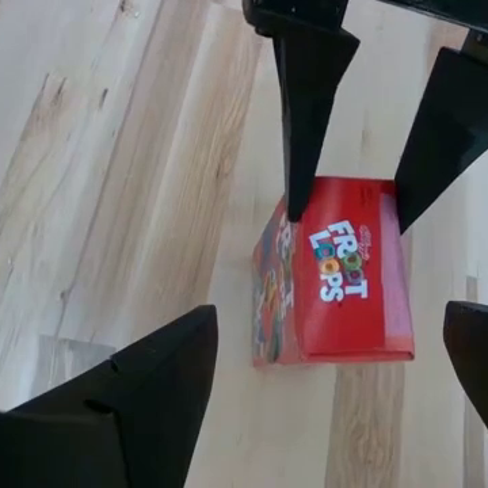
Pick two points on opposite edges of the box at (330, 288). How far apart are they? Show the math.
True size ≈ 6.9 cm
Edges: (326, 177), (333, 360)
Apparent size = √((333 - 326)² + (360 - 177)²) = 183 px
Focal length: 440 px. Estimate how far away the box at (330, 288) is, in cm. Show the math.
Depth = focal length × true size / apparent size = 440 × 6.9 / 183 = 16.6 cm
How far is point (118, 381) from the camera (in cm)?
6.7
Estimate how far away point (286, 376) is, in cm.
26.8
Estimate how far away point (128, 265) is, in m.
0.264
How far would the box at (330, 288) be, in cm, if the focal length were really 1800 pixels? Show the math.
Depth = focal length × true size / apparent size = 1800 × 6.9 / 183 = 67.9 cm
